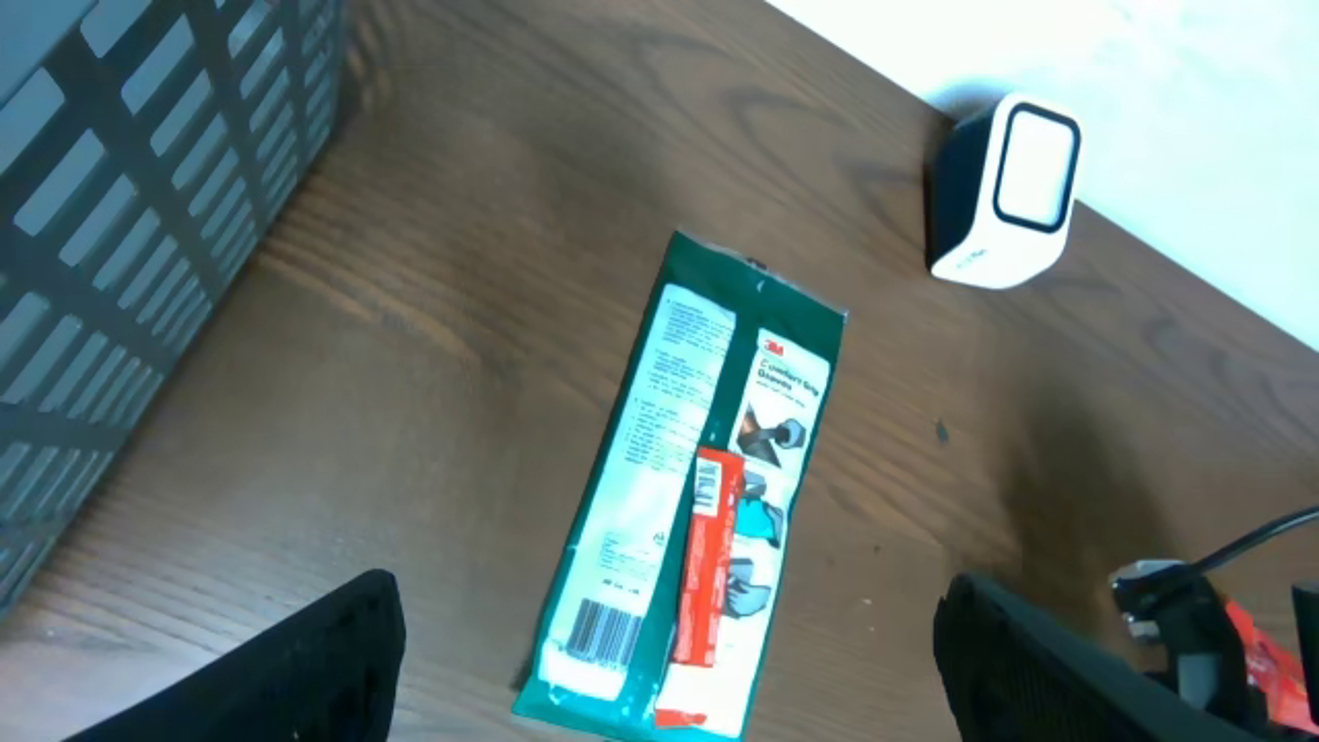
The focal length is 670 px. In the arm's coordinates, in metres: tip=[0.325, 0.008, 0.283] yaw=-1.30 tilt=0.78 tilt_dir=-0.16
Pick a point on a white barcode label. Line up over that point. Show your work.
White barcode label: at (606, 627)
Spot straight below the gripper: (451, 552)
Error right in the picture ≈ 0.084 m
Error up in the picture ≈ -0.039 m
Picture right, in the arm's axes = (cos(yaw), sin(yaw)) = (cos(-1.30), sin(-1.30)) = (0.267, -0.964)
Picture up, in the arm's axes = (-sin(yaw), cos(yaw)) = (0.964, 0.267)
Move = error right × picture right + error up × picture up = 0.084 × (0.267, -0.964) + (-0.039) × (0.964, 0.267) = (-0.015, -0.091) m
New position = tip + move = (0.325, 0.008) + (-0.015, -0.091) = (0.310, -0.083) m
Distance to move = √((-0.015)² + (-0.091)²) = 0.092 m
Lined up already (within 0.02 m)? 0.092 ≥ 0.02, so no
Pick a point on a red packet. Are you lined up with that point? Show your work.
Red packet: at (716, 485)
Spot straight below the gripper: (451, 552)
Error right in the picture ≈ 0.147 m
Error up in the picture ≈ 0.041 m
Picture right, in the arm's axes = (cos(yaw), sin(yaw)) = (cos(-1.30), sin(-1.30)) = (0.267, -0.964)
Picture up, in the arm's axes = (-sin(yaw), cos(yaw)) = (0.964, 0.267)
Move = error right × picture right + error up × picture up = 0.147 × (0.267, -0.964) + 0.041 × (0.964, 0.267) = (0.079, -0.131) m
New position = tip + move = (0.325, 0.008) + (0.079, -0.131) = (0.404, -0.123) m
Distance to move = √(0.079² + (-0.131)²) = 0.153 m
Lined up (within 0.02 m)? 0.153 ≥ 0.02, so no
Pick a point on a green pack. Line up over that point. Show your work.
Green pack: at (738, 341)
Spot straight below the gripper: (451, 552)
Error right in the picture ≈ 0.165 m
Error up in the picture ≈ 0.135 m
Picture right, in the arm's axes = (cos(yaw), sin(yaw)) = (cos(-1.30), sin(-1.30)) = (0.267, -0.964)
Picture up, in the arm's axes = (-sin(yaw), cos(yaw)) = (0.964, 0.267)
Move = error right × picture right + error up × picture up = 0.165 × (0.267, -0.964) + 0.135 × (0.964, 0.267) = (0.174, -0.123) m
New position = tip + move = (0.325, 0.008) + (0.174, -0.123) = (0.499, -0.115) m
Distance to move = √(0.174² + (-0.123)²) = 0.213 m
Lined up already (within 0.02 m)? 0.213 ≥ 0.02, so no
